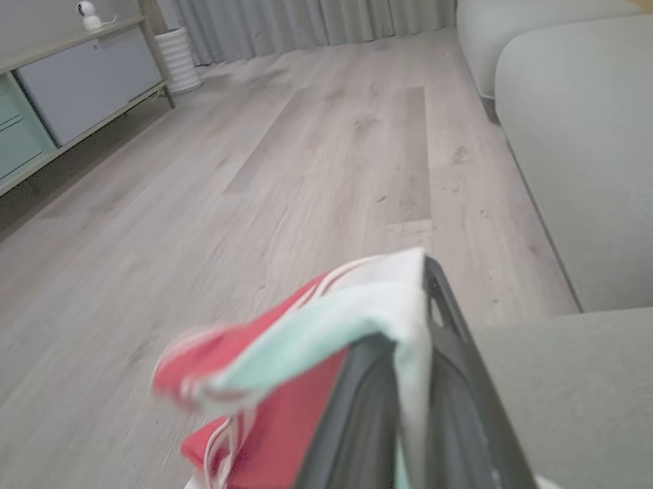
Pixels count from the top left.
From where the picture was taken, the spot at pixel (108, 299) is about 127 centimetres away.
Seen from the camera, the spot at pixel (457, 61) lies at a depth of 238 centimetres.
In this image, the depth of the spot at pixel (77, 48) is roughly 210 centimetres.
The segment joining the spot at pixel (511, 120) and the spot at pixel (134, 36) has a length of 220 centimetres.
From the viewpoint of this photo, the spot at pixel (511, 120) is 113 centimetres away.
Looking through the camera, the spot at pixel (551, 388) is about 30 centimetres away.
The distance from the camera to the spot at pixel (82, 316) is 124 centimetres.
